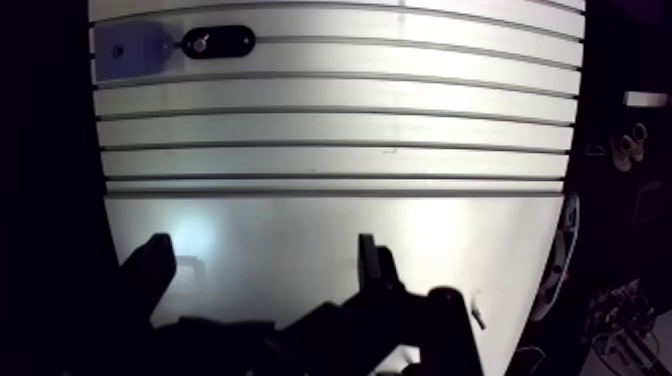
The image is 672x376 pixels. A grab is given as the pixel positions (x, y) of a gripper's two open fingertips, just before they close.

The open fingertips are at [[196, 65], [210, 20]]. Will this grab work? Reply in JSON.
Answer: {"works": true}

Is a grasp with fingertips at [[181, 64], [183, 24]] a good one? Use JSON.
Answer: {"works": false, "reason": "slips"}

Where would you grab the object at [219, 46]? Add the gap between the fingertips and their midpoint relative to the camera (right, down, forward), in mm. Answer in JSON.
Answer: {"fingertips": [[217, 19], [217, 66]], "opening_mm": 67, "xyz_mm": [-159, -216, 484]}

